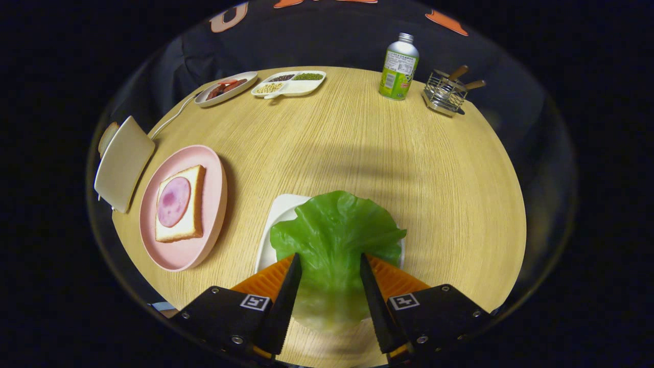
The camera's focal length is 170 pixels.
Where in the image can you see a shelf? Not in the image
The white tray seen at (278, 217) — depth? (in mm) Digits only. 167
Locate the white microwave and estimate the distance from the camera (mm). Not in this picture
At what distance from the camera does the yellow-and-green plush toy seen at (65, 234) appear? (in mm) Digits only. No yellow-and-green plush toy visible
